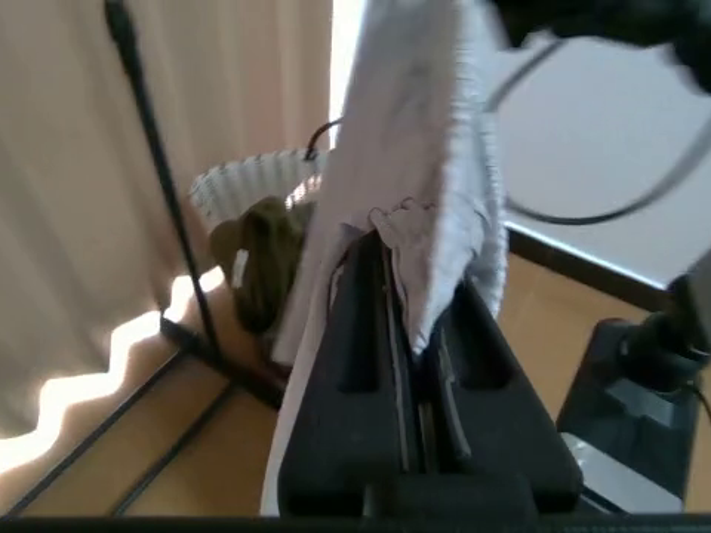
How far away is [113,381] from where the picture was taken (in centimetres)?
111.9

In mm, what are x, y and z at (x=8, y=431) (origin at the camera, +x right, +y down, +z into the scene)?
(-694, 330, 973)

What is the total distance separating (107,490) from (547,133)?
4.357ft

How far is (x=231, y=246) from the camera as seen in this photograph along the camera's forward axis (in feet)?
2.530

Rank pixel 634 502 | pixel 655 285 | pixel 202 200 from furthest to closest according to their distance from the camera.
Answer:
pixel 655 285 > pixel 202 200 > pixel 634 502

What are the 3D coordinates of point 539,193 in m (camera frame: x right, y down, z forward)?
(0.533, -0.215, 1.399)

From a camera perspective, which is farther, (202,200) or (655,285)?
(655,285)

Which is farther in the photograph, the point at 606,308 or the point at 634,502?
the point at 606,308

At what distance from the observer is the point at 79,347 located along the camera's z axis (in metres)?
1.037

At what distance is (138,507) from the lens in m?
0.957

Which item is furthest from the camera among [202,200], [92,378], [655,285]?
[655,285]

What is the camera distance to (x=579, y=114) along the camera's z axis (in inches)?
47.53

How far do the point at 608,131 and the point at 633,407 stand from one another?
866 mm

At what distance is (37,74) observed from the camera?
0.739m

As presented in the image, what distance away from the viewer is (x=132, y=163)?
0.955 metres

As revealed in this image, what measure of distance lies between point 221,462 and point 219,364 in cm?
22.5

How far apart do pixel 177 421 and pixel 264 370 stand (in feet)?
0.710

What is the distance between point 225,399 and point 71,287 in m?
0.402

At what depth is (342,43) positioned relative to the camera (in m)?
1.388

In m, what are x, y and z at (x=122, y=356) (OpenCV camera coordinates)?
(-0.557, 0.212, 1.161)

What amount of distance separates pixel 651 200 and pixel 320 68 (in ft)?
3.128

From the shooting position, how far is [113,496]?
96.7cm

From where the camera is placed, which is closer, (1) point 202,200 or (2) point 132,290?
(1) point 202,200
